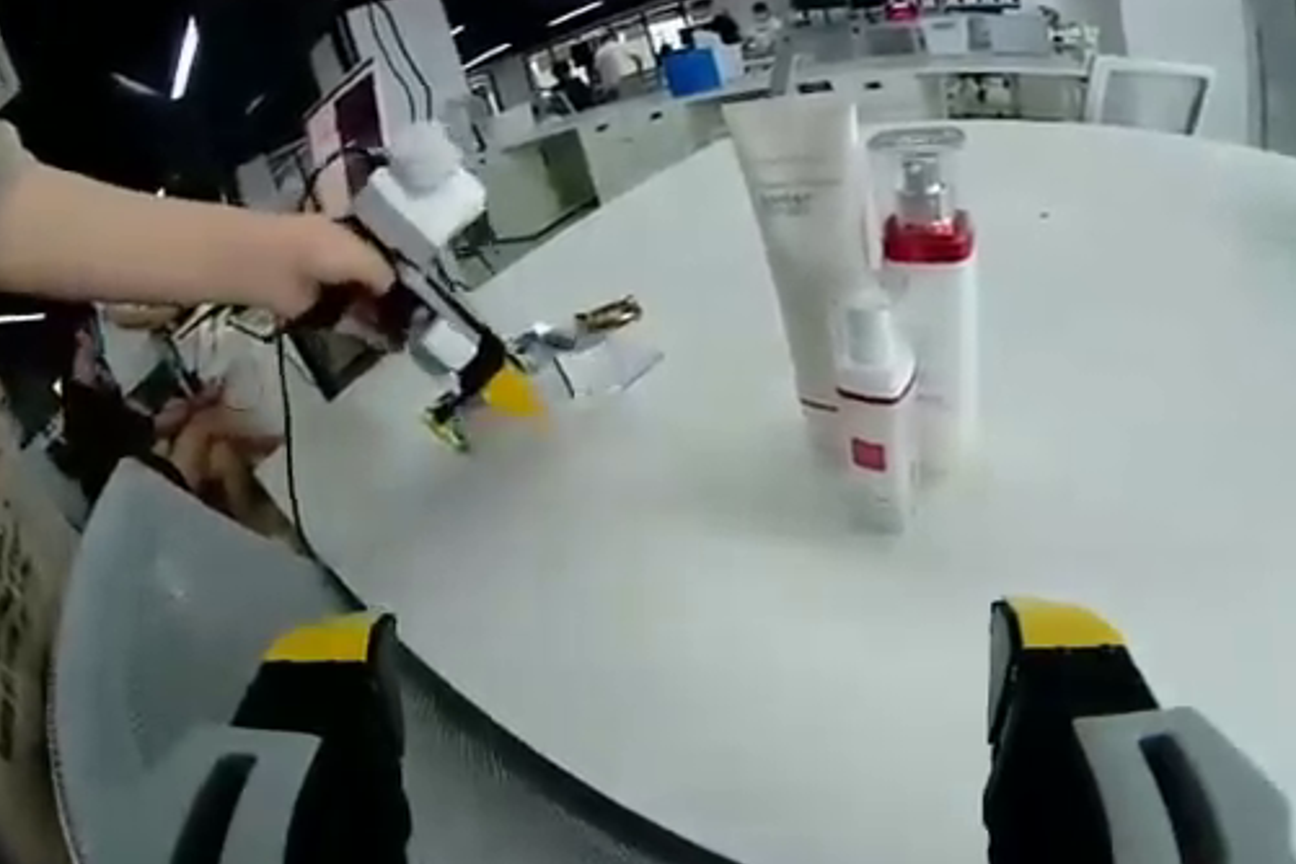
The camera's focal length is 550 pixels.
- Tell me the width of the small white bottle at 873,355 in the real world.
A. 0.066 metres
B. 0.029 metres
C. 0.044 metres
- B.
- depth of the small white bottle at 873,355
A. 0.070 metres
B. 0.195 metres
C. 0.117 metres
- B.
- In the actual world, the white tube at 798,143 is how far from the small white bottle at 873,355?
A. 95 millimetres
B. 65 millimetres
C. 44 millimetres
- A.
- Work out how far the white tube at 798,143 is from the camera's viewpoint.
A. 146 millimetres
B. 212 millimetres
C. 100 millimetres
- B.
